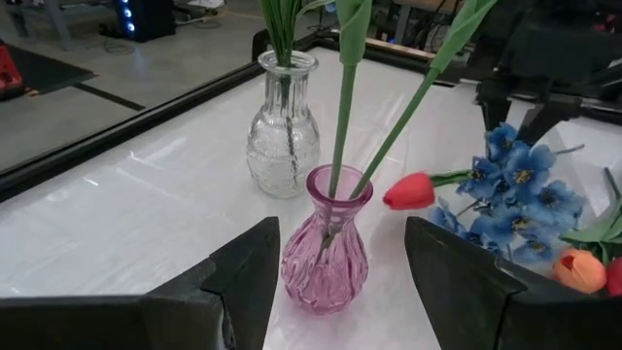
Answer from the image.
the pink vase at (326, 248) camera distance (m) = 0.192
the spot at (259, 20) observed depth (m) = 3.882
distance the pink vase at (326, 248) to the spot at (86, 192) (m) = 0.259
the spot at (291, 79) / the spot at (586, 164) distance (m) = 0.458
